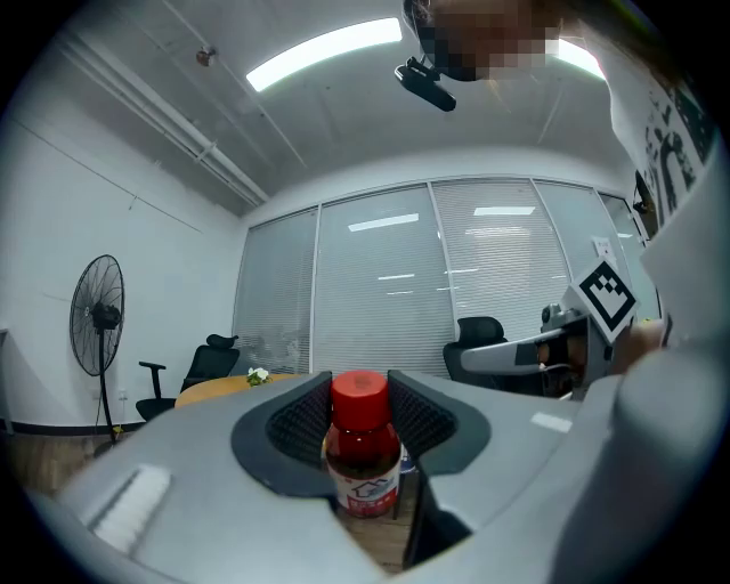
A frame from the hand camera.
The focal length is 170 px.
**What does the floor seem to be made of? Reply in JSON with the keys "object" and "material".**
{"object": "floor", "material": "wood or wood-look planks"}

**At what distance from the camera does the small bottle at (365,446) appear? Measure in meters.**
0.09 m

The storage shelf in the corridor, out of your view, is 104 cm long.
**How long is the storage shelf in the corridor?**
The storage shelf in the corridor is 104 cm long.

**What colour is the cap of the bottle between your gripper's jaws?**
The bottle's cap is red.

**At what distance from the camera does the surface at (219,319) appear? Measure in meters.**
1.59 m

**For this image, determine the depth of the surface at (335,362). Measure in meters.**
1.29 m

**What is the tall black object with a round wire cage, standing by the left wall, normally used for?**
It is a fan, normally used to move air around and cool a room.

